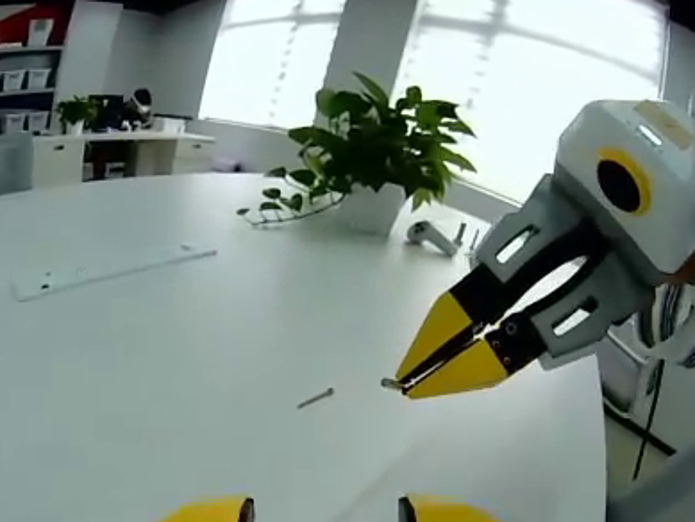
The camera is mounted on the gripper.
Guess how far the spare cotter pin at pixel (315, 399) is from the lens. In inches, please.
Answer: 11.3in, roughly.
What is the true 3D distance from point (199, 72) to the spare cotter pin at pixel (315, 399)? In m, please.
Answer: About 4.343m.
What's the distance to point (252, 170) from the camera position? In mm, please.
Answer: 3298mm, roughly.
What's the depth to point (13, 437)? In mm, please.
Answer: I'd estimate 154mm.
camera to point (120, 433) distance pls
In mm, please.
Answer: The camera is 196mm from point (120, 433).
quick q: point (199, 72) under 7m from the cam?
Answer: Yes.
